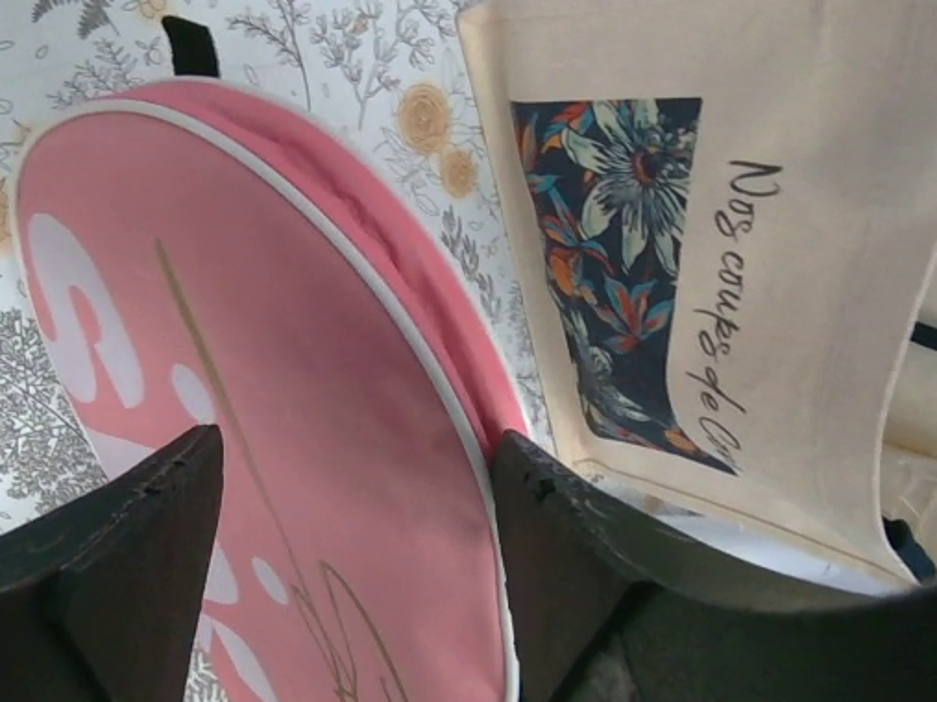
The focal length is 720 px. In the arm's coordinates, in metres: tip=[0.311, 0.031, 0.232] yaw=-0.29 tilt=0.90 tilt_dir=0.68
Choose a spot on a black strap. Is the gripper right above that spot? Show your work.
Black strap: pixel (194, 50)
Spot straight below the gripper: (317, 426)
Offset right in the image ≈ 0.059 m, ignoring height (the point only appears left of the landing spot because of the viewpoint)
Offset up in the image ≈ 0.125 m
Image right, in the arm's axes = (cos(yaw), sin(yaw)) = (cos(-0.29), sin(-0.29)) = (0.958, -0.286)
Image up, in the arm's axes = (-sin(yaw), cos(yaw)) = (0.286, 0.958)
Move = offset right × image right + offset up × image up = 0.059 × (0.958, -0.286) + 0.125 × (0.286, 0.958) = (0.092, 0.103) m
Target = tip + move = (0.311, 0.031) + (0.092, 0.103) = (0.403, 0.134) m
Distance to move = √(0.092² + 0.103²) = 0.138 m
Lined up (within 0.02 m)? 0.138 ≥ 0.02, so no
